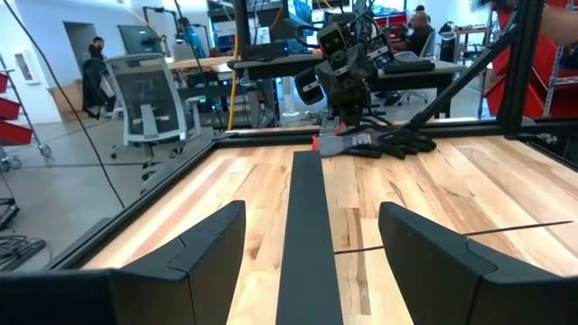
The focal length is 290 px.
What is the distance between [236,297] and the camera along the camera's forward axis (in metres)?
0.285

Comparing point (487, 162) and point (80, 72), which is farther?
point (80, 72)

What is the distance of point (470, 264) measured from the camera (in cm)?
6.2

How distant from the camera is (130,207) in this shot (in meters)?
0.453

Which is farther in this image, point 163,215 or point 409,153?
point 409,153

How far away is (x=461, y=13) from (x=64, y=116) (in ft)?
17.715

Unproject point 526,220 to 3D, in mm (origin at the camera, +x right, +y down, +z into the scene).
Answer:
(278, 65, 342)

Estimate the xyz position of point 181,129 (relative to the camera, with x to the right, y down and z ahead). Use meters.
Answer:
(-0.763, -0.249, 2.017)

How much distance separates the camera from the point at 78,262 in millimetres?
350

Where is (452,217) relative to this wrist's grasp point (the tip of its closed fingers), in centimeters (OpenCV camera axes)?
(19.3, 4.6, 25.6)

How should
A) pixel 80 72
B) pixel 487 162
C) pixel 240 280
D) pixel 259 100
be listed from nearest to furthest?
pixel 240 280 < pixel 487 162 < pixel 259 100 < pixel 80 72

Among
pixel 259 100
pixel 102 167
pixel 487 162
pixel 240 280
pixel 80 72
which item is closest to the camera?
pixel 240 280

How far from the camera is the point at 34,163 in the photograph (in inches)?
121.52

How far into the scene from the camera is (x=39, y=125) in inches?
179.50

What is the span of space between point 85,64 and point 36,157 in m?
1.289

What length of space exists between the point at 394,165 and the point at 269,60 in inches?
24.17

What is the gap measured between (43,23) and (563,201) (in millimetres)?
5371

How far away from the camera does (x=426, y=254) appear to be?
0.077 meters

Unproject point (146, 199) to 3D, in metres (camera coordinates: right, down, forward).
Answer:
(-0.235, 0.055, 0.473)

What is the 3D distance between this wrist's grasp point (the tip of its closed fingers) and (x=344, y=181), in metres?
0.382

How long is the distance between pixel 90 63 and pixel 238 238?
15.072ft

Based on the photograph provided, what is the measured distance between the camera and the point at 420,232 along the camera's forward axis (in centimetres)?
8.0

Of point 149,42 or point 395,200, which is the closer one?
point 395,200

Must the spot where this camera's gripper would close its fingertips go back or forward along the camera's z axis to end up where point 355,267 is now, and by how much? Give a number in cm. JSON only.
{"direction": "forward", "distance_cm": 19.6}

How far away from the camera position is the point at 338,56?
55.5 cm

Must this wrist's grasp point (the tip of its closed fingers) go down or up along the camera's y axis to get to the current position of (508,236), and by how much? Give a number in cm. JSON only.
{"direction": "down", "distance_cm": 5.9}

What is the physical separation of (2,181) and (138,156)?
1.118m
